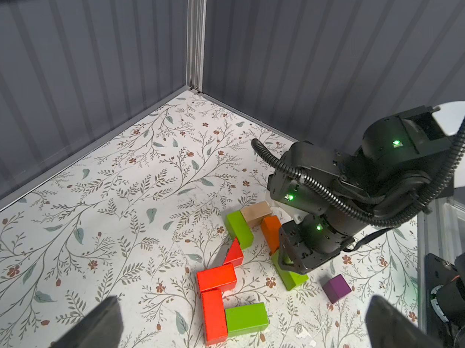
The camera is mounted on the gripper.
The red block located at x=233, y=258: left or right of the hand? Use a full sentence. To center on the red block located at x=233, y=258, the arm must translate left.
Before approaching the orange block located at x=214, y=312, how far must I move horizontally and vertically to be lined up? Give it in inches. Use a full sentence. The sideways and vertical offset from the gripper's axis to the orange block located at x=214, y=312 is 1.6 in left and 9.9 in down.
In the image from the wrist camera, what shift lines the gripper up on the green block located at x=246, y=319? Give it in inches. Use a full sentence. Lining up the fingers on the green block located at x=246, y=319 means moving them 0.2 in right and 10.2 in down.
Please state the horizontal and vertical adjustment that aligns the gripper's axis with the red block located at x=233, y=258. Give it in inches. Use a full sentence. Aligning the claw with the red block located at x=233, y=258 in gripper coordinates takes 0.6 in left and 9.1 in down.
